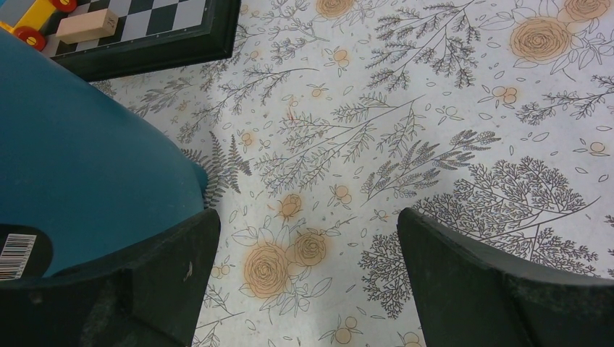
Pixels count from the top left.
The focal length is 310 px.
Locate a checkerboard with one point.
(145, 29)
